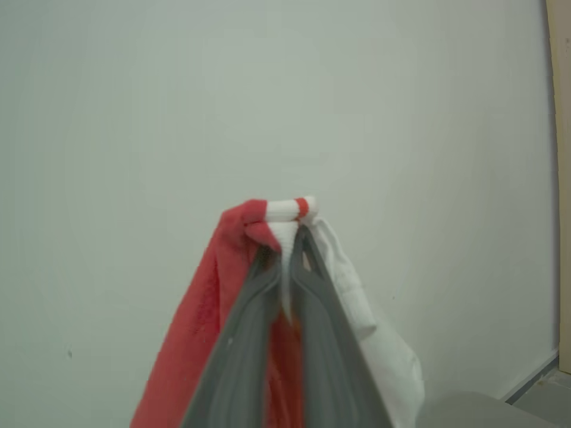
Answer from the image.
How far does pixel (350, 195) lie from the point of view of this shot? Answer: 595 millimetres
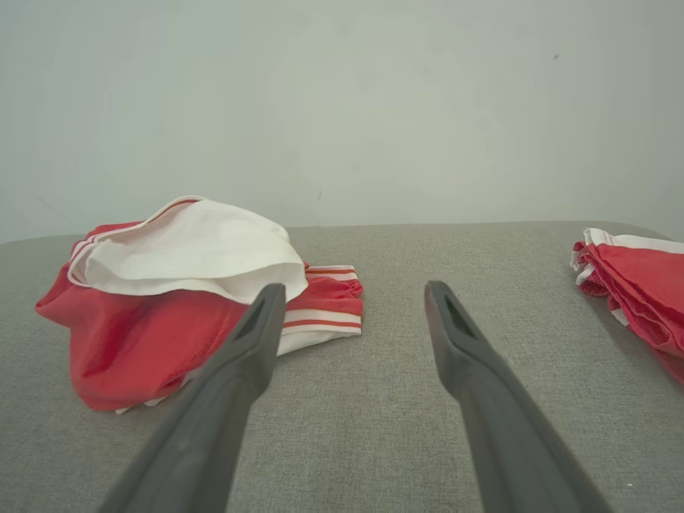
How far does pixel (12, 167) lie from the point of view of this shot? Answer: 740 millimetres
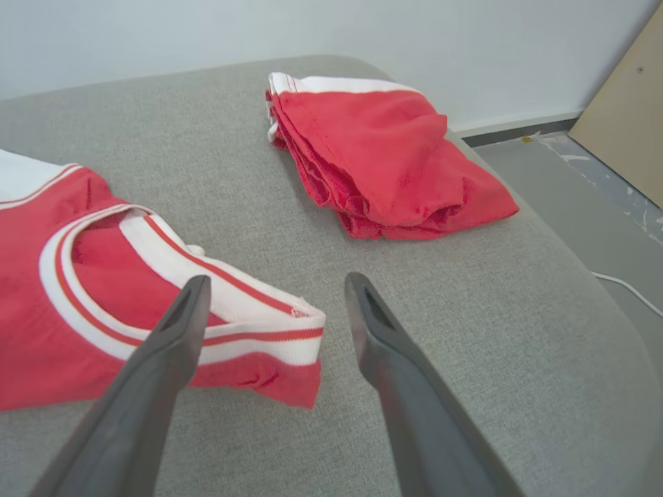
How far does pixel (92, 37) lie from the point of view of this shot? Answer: 443 millimetres
